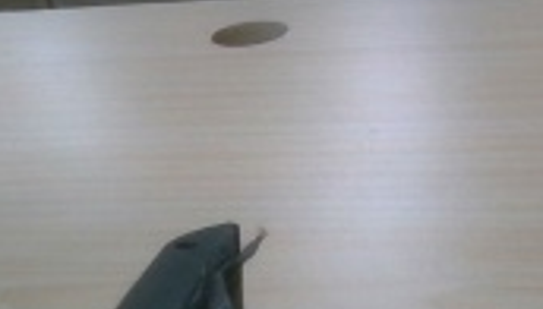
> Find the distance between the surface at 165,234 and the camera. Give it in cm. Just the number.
26.1
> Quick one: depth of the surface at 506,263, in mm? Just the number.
220
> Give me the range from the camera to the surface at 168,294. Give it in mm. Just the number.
83
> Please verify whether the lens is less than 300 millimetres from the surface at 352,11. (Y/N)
N
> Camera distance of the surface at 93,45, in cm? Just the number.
46.6
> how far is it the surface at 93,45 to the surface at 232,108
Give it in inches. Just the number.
6.0
